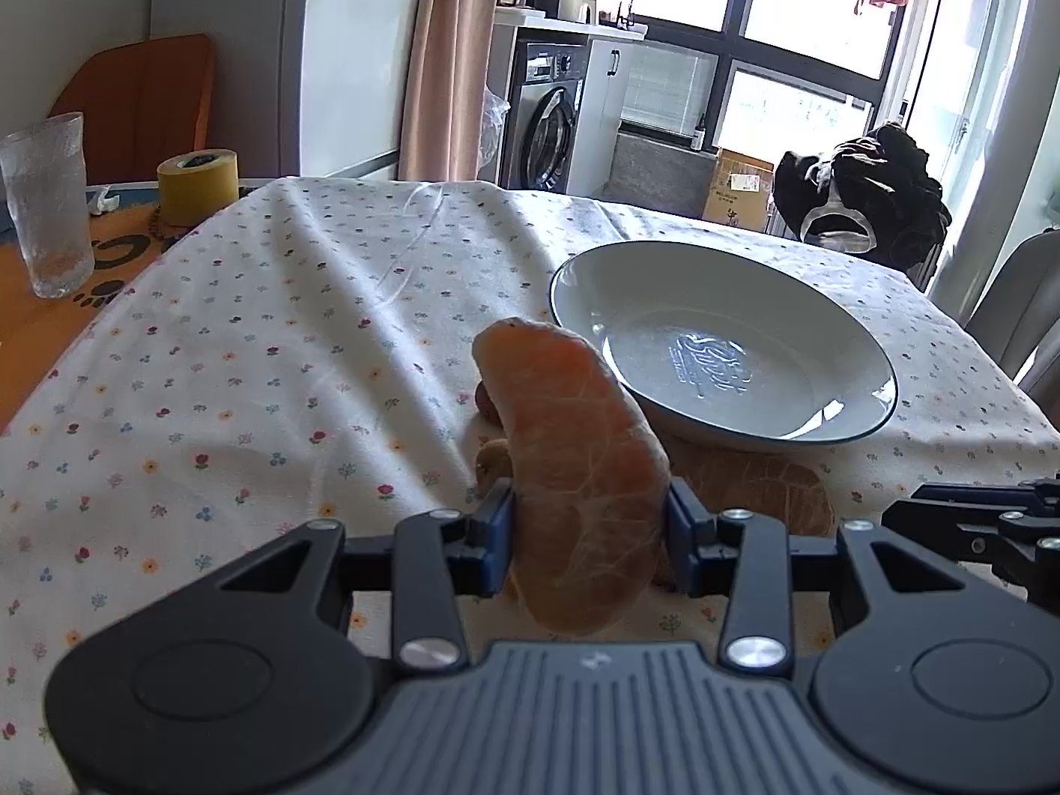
Prompt: When passing the yellow tape roll over to the peeled segment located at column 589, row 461, does the object travel leftward in the photo?
Response: No.

Prompt: Which way do you tap the peeled segment, right or left in this view, to close the gap between it and the yellow tape roll?
Response: Left.

Prompt: If they were exactly equal in size, which would fill more of the frame: the yellow tape roll or the peeled segment?
Response: The peeled segment.

Prompt: Relative to the peeled segment, does the yellow tape roll belong to the foreground or the background of the shot?
Response: The background.

